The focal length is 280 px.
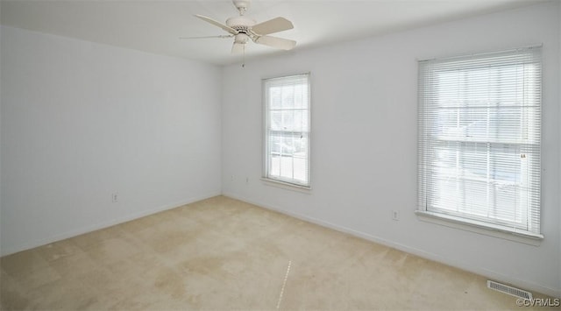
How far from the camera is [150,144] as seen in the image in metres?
4.41

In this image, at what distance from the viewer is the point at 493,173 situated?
105 inches

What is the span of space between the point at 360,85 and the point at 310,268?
86.9 inches

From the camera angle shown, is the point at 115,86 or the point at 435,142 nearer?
the point at 435,142

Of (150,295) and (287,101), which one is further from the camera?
(287,101)

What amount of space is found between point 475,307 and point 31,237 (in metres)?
4.60

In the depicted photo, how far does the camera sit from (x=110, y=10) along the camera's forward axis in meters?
2.60

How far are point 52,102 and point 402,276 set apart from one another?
435 centimetres

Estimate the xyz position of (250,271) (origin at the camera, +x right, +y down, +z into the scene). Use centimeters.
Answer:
(-30, 115, 281)

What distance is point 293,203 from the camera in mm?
4371

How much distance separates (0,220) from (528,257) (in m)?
5.32

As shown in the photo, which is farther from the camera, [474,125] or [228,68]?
[228,68]

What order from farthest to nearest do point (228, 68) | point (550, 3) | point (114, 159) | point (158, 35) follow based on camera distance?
1. point (228, 68)
2. point (114, 159)
3. point (158, 35)
4. point (550, 3)

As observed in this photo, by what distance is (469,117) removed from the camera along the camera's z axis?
2.76 meters

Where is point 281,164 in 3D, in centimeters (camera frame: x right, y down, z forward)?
(2, 14, 454)

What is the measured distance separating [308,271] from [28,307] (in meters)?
2.34

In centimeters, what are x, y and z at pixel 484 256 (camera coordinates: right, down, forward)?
(197, 97, 273)

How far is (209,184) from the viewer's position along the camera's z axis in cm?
536

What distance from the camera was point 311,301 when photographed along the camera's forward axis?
2338 mm

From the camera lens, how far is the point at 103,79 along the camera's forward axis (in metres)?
3.81

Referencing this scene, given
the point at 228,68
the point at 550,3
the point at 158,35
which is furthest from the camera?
the point at 228,68

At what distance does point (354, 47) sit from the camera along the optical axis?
3510mm

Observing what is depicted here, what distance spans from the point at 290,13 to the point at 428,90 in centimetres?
163
